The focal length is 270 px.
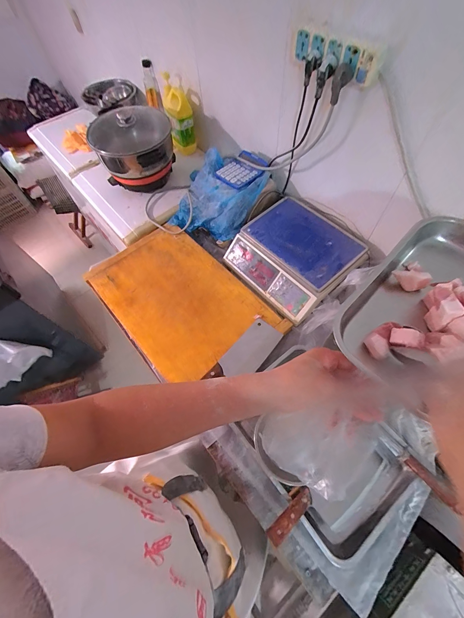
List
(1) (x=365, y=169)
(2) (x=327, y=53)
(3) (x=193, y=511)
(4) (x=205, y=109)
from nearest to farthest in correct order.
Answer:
(3) (x=193, y=511), (2) (x=327, y=53), (1) (x=365, y=169), (4) (x=205, y=109)

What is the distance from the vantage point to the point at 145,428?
357 millimetres

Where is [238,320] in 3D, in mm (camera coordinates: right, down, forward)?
(18, 34, 776)

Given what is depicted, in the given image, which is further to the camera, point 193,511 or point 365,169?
point 365,169

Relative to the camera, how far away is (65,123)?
44.29 inches

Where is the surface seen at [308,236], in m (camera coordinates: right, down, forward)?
(0.236, -0.223, 0.830)

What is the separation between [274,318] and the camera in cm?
77.4

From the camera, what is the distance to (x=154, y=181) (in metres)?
1.020

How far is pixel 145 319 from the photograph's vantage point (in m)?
0.788

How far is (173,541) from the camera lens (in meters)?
0.313

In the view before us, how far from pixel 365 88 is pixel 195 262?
607mm

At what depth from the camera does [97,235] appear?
2.079 m

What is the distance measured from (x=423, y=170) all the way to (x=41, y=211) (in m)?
2.574

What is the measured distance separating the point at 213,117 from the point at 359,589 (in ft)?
4.784

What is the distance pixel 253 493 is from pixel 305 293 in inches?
20.20

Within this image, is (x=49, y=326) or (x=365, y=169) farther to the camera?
(x=49, y=326)

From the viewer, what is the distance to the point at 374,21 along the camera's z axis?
559 millimetres

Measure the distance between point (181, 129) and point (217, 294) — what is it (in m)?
0.773

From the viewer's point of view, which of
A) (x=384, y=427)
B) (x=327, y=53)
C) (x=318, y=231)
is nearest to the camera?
(x=384, y=427)

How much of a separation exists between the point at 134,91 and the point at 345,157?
115.4 cm

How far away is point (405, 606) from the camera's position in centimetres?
51.1

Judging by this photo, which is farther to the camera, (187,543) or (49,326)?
(49,326)

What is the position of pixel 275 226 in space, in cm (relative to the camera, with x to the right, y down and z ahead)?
(13.6, -26.0, 84.7)
